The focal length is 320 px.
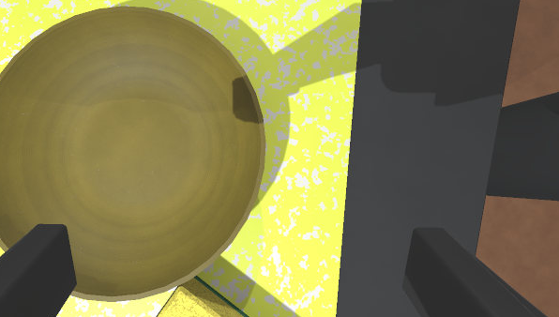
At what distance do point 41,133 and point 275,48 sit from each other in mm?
180

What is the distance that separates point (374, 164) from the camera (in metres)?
0.25

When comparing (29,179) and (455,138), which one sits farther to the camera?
(455,138)

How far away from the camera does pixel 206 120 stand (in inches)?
8.85

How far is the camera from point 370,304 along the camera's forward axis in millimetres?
240

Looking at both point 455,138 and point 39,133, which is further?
point 455,138

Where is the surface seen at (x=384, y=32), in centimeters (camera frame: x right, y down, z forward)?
(7.8, -9.7, 25.3)

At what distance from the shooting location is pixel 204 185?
222 mm

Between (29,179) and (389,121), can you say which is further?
(389,121)

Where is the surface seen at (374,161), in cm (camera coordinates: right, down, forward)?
(6.7, 0.1, 24.6)

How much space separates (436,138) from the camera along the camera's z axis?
9.93 inches

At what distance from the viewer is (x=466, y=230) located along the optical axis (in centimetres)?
25.0

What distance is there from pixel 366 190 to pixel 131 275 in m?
0.17

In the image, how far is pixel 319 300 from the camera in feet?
0.77

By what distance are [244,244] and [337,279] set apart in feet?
0.22

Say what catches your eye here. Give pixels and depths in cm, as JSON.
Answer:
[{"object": "bowl", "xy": [122, 148], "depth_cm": 22.0}]

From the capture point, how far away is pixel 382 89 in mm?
250

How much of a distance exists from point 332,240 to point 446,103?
131 mm
